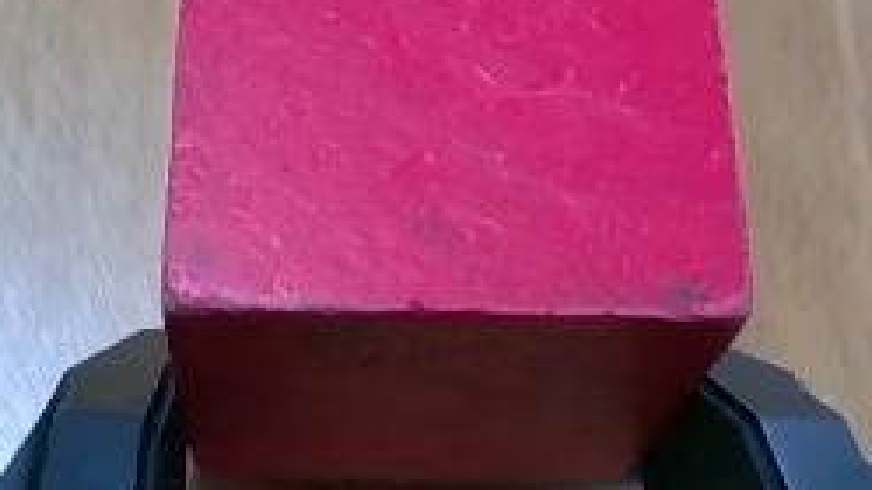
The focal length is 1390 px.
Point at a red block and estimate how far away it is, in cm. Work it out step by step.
Pixel: (457, 225)
Edges: (173, 160), (733, 160)
Span in pixels = 733 - 173 = 560 px
True span ≈ 4.1 cm
Depth = focal length * true span / span in pixels = 1390 * 4.1 / 560 = 10.2 cm
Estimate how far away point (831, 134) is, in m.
0.161
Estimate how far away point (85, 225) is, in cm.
15.1
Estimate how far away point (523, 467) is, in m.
0.125
